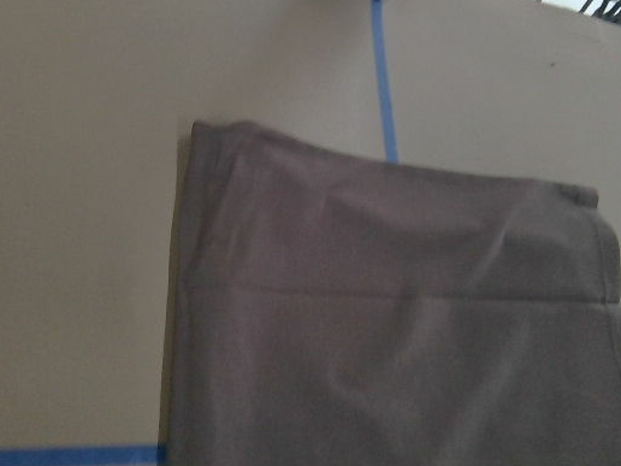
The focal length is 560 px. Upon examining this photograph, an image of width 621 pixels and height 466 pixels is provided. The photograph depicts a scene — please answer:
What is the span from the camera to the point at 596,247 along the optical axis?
0.447 meters

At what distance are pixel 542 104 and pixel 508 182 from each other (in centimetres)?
9.9

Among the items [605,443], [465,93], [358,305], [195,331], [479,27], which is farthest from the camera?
[479,27]

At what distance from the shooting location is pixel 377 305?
35.5 centimetres

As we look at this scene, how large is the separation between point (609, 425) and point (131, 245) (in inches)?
13.33

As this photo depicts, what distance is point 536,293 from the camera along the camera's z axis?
1.329 feet

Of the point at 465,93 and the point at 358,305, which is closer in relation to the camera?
the point at 358,305

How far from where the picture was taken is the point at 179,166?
0.337 metres

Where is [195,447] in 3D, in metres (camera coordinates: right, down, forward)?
(-0.058, 0.108, 0.284)

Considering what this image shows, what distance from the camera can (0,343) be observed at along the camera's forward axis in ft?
0.885

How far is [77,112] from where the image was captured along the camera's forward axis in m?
0.324

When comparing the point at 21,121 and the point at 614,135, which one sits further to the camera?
the point at 614,135

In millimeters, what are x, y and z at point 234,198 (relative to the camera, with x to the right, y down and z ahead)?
(-47, -21, 341)

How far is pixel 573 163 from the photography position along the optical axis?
47.5cm

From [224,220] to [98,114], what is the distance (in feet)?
0.317

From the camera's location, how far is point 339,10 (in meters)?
0.431

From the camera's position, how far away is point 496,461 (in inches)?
13.71

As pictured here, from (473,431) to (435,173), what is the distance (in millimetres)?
178

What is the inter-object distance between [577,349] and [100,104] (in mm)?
359

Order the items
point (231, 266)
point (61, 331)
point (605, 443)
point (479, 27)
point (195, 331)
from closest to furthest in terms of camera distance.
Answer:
point (61, 331), point (195, 331), point (231, 266), point (605, 443), point (479, 27)

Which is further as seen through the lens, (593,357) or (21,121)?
(593,357)

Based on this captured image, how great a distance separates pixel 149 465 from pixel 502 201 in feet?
0.996

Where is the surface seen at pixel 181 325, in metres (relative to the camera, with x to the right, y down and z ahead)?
(-0.070, 0.050, 0.303)
